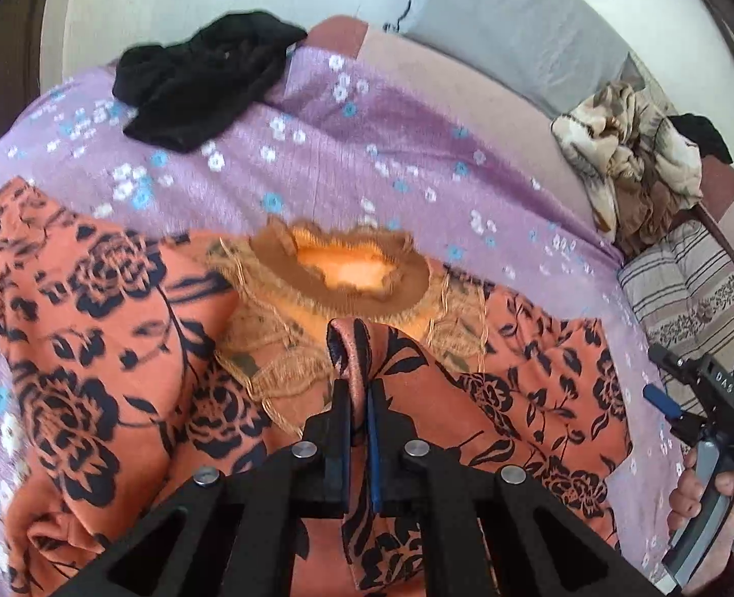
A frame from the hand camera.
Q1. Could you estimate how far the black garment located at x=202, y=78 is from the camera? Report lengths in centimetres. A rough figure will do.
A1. 30 centimetres

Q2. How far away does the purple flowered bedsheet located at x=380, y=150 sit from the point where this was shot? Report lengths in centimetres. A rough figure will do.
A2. 46 centimetres

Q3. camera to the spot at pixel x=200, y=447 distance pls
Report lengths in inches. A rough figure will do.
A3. 5 inches

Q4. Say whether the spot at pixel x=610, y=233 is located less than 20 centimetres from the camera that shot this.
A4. no

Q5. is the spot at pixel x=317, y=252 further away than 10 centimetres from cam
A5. yes

